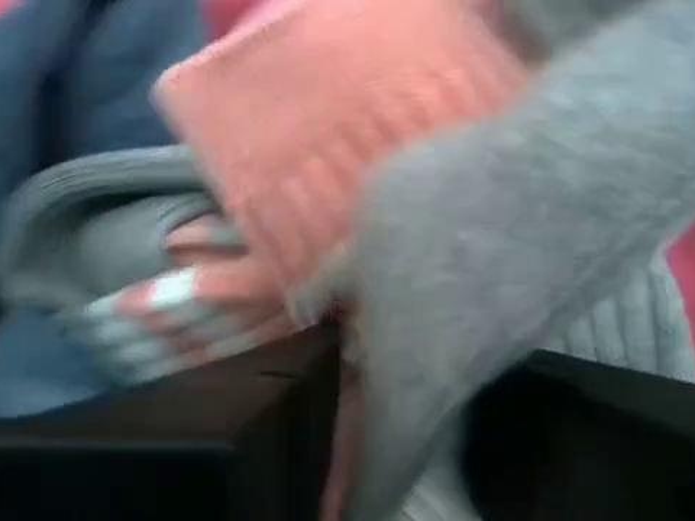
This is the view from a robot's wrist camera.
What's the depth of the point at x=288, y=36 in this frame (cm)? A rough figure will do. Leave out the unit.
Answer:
9
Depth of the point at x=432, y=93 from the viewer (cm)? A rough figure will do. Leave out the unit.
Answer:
9
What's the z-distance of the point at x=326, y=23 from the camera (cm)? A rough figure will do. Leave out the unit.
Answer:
9
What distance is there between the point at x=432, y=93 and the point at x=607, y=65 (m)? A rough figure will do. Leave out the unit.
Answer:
0.03
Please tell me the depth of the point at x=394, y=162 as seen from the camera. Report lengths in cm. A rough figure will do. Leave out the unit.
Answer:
9
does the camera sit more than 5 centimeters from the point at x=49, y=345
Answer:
yes
